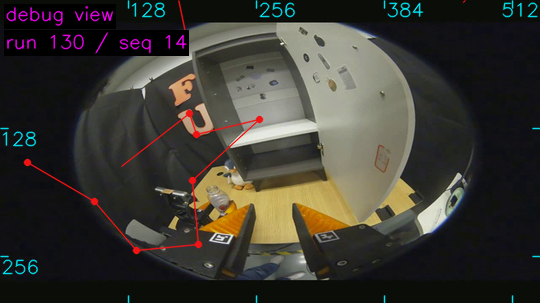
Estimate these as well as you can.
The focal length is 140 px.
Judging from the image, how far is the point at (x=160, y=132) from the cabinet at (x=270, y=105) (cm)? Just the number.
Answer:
105.0
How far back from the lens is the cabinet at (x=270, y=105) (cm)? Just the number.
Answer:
81.4
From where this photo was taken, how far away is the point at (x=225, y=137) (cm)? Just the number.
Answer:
57.9
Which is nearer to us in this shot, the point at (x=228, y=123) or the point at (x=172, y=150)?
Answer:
point at (x=228, y=123)
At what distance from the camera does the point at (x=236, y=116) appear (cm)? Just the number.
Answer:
80.7
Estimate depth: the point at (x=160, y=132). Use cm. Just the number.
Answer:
93.4
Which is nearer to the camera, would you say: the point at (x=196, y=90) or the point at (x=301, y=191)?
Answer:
point at (x=301, y=191)
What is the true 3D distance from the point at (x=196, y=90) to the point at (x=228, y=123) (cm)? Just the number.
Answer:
60.2
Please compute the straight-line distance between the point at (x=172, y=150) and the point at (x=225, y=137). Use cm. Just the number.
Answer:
86.7
